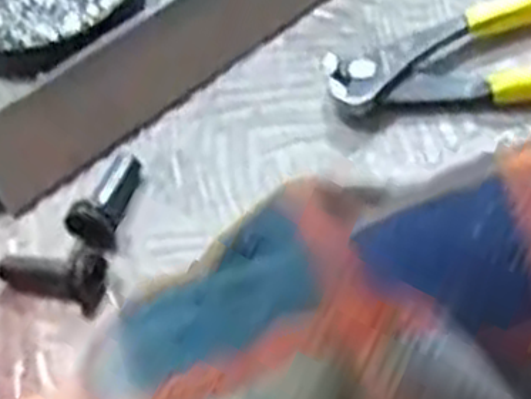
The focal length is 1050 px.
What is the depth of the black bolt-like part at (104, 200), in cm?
38.6
